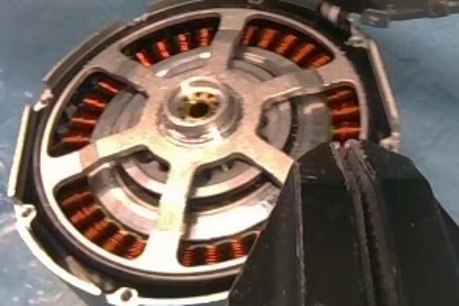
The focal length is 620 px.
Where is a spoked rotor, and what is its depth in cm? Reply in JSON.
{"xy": [191, 119], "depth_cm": 14.6}
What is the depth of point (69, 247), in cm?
13.2
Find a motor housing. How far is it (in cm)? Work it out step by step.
Pixel: (203, 174)
Edges: (66, 281), (311, 8)
Size in the image = sqrt((311 - 66)^2 + (281 - 8)^2) = 367 px
Physical size: about 8.8 cm
Distance from the camera = focal length * physical size / size in the image = 620 * 8.8 / 367 = 14.9 cm
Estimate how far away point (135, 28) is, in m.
0.169
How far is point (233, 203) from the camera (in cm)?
13.6
